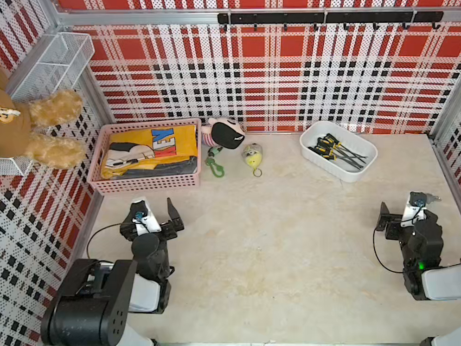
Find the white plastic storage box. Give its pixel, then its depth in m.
(347, 154), 1.179 m
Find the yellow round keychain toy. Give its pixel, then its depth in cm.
(252, 153), 112.5 cm
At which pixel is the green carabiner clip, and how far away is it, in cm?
(219, 171), 113.6 cm
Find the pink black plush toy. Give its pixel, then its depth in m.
(218, 132), 1.095 m
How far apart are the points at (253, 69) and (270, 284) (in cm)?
65.3
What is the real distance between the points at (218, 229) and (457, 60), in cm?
89.4
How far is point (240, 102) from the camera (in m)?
1.194
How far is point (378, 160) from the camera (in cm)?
108.4
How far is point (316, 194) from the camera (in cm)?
108.0
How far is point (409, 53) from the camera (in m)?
1.039
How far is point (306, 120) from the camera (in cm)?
127.0
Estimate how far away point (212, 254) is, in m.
0.947
